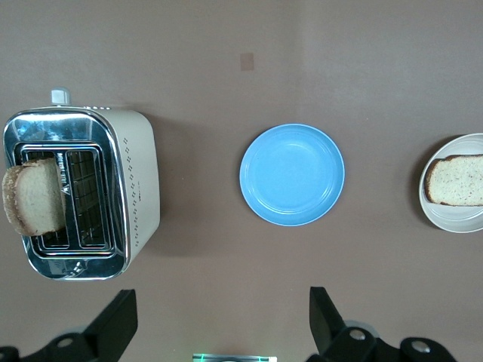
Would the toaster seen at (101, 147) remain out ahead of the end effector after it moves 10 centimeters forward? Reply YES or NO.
YES
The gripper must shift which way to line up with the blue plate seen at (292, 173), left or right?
right
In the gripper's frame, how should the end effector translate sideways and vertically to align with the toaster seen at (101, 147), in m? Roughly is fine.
left: 0.18 meters, up: 0.09 meters
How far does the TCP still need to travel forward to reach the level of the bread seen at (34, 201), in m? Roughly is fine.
0.21 meters
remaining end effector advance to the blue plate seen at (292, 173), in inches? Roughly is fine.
16 inches
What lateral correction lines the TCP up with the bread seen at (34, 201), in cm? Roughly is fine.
left: 26 centimeters
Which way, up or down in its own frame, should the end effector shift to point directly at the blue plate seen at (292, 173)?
up
